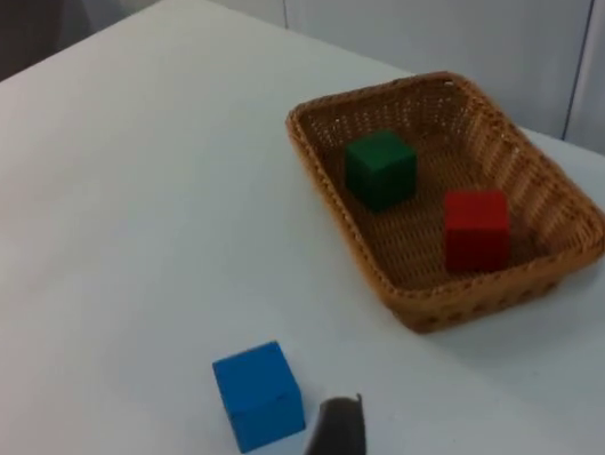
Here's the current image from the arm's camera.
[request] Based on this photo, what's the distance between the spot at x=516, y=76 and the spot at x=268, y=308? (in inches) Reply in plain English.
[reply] Measured in 3D, the distance from the spot at x=516, y=76 to the spot at x=268, y=308 is 15.0 in.
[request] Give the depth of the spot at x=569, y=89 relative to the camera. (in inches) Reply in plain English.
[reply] From the viewpoint of this photo, the spot at x=569, y=89 is 28.2 in away.
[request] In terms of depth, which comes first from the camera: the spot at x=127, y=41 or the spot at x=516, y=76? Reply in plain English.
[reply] In the comparison between the spot at x=127, y=41 and the spot at x=516, y=76, the closer to the camera is the spot at x=516, y=76.
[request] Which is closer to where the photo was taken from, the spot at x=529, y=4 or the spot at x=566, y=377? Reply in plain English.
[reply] In this photo, of the spot at x=529, y=4 and the spot at x=566, y=377, the one closer to the camera is the spot at x=566, y=377.
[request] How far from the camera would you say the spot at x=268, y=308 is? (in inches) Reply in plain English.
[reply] In this image, the depth of the spot at x=268, y=308 is roughly 23.0 in.
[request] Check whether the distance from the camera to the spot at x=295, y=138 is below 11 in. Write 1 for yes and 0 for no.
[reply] 0
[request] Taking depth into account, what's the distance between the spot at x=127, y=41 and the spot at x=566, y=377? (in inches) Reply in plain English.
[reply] distance from the spot at x=127, y=41 to the spot at x=566, y=377 is roughly 28.1 in
